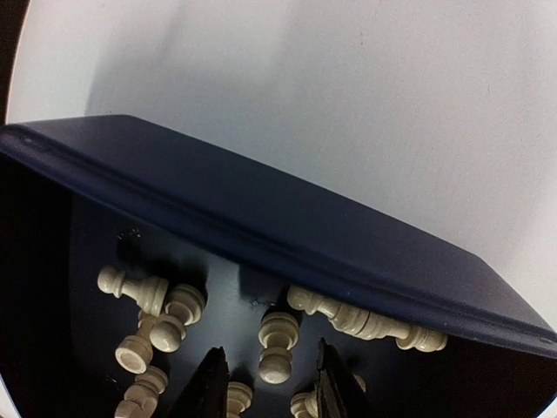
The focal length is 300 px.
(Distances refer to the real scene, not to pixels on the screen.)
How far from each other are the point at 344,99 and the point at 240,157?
0.04 m

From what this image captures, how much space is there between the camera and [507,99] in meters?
0.08

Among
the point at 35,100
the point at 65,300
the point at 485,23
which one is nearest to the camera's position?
the point at 485,23

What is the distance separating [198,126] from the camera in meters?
0.10

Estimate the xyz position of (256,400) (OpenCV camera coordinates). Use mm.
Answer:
(-8, 98, 132)

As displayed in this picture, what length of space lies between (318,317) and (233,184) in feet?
0.24

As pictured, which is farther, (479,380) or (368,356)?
(368,356)

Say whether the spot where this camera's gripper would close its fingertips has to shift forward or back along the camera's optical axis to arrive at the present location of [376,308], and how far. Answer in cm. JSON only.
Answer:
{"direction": "back", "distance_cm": 4.8}

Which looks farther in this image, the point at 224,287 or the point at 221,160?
the point at 224,287

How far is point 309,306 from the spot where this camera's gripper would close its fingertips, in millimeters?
24

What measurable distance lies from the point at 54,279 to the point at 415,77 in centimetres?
16.7

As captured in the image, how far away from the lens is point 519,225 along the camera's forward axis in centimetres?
9.6

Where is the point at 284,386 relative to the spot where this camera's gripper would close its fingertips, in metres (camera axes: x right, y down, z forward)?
(0.006, 0.033, 0.034)

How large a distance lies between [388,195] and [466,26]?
70 millimetres

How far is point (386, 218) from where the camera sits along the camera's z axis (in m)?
0.09

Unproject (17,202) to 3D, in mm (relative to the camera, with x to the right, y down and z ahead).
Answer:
(-86, -2, 76)

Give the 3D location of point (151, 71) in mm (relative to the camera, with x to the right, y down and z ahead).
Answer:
(-42, -48, 91)

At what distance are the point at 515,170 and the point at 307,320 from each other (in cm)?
10.3

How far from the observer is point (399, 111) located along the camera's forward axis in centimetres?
8.9

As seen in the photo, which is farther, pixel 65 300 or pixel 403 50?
pixel 65 300

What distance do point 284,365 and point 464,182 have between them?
0.09 metres

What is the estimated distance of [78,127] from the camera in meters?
0.06

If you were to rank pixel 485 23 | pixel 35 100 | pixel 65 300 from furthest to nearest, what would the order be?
1. pixel 65 300
2. pixel 35 100
3. pixel 485 23

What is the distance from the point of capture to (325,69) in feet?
0.29

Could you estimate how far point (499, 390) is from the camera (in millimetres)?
69

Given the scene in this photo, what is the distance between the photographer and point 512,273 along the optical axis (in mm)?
102

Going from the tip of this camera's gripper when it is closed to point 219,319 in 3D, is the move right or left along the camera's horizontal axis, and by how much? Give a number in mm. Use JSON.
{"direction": "left", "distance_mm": 21}
